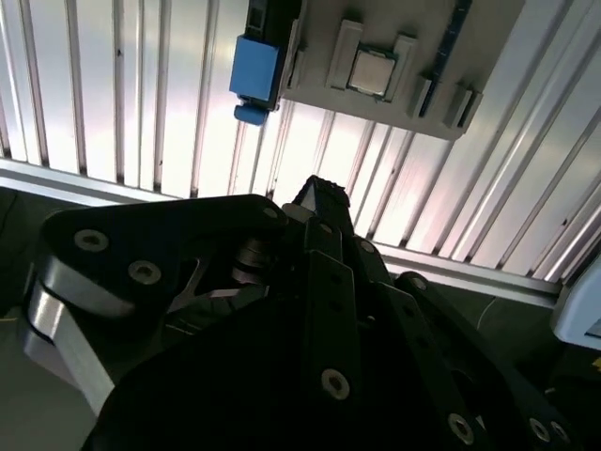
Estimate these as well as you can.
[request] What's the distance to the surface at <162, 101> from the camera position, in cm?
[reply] I'd say 35.6cm.
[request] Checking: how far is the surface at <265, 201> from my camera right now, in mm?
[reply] It's 115mm away.
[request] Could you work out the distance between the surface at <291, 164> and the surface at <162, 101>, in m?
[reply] Around 0.138m.
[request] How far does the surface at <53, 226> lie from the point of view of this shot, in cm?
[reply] Looks like 7.2cm.
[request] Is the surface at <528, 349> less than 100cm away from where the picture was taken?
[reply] no
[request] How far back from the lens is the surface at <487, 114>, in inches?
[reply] Somewhere near 13.6in.
